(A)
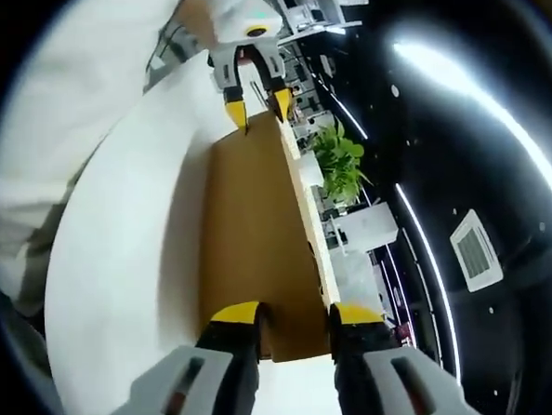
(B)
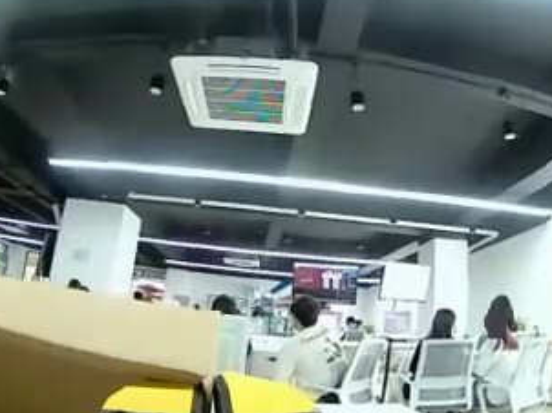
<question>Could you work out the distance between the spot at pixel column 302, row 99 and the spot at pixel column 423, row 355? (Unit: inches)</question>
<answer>Just about 80.4 inches.</answer>
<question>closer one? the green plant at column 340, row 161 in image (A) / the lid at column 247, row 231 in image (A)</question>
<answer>Should be the lid.</answer>
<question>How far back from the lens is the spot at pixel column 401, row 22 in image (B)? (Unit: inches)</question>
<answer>I'd estimate 89.7 inches.</answer>
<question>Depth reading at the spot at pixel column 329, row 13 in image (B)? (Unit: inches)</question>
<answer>The camera is 88.2 inches from the spot at pixel column 329, row 13 in image (B).</answer>
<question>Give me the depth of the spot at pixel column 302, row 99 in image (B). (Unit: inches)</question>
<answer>The depth is 104.9 inches.</answer>
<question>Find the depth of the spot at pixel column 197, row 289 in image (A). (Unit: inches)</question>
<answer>6.4 inches or so.</answer>
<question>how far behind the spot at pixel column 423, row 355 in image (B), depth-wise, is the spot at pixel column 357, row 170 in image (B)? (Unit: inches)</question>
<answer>My estimate is 66.2 inches.</answer>
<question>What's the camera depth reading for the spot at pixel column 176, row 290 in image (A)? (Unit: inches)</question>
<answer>Approximately 5.6 inches.</answer>
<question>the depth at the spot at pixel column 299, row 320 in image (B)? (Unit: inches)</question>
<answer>I'd say 109.1 inches.</answer>
